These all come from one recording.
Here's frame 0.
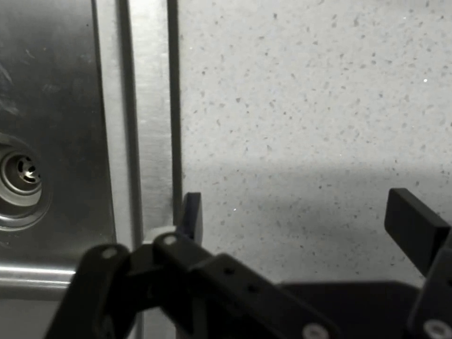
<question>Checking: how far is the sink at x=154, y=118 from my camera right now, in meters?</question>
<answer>0.224</answer>
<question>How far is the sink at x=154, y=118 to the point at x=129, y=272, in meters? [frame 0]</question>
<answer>0.134</answer>
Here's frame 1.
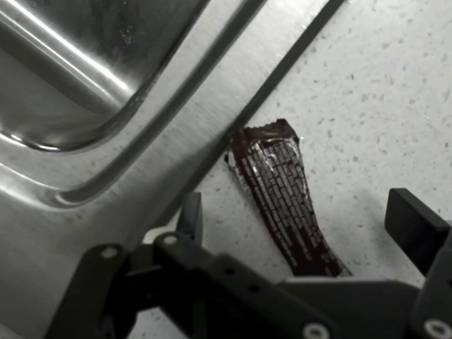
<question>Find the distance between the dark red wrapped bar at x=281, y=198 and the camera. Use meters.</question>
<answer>0.169</answer>
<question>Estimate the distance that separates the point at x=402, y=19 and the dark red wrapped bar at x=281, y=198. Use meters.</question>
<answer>0.101</answer>
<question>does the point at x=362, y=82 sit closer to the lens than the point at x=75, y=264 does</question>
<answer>Yes.</answer>
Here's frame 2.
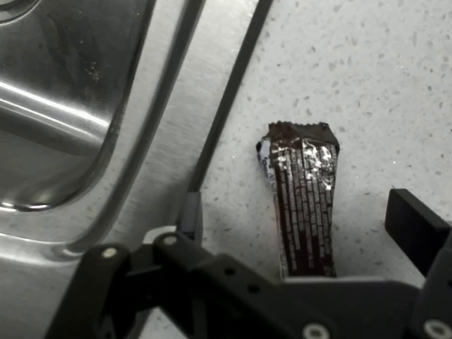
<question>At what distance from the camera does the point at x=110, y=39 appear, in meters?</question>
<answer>0.282</answer>
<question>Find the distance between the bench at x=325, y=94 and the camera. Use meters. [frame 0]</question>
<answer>0.215</answer>
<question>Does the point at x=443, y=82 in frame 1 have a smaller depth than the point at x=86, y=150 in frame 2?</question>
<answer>Yes.</answer>
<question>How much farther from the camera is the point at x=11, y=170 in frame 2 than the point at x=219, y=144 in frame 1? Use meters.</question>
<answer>0.043</answer>
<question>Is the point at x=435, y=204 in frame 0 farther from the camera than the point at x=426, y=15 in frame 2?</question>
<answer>Yes.</answer>
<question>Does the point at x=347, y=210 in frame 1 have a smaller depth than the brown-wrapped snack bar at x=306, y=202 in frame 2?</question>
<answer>No.</answer>
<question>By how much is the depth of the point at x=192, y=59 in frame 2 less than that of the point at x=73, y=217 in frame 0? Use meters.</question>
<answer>0.233</answer>
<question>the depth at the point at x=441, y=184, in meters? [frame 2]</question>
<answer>0.175</answer>
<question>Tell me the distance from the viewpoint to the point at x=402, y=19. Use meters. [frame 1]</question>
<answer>0.158</answer>
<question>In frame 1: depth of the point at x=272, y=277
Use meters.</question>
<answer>0.193</answer>
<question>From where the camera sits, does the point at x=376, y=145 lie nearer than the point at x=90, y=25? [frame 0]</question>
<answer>Yes.</answer>
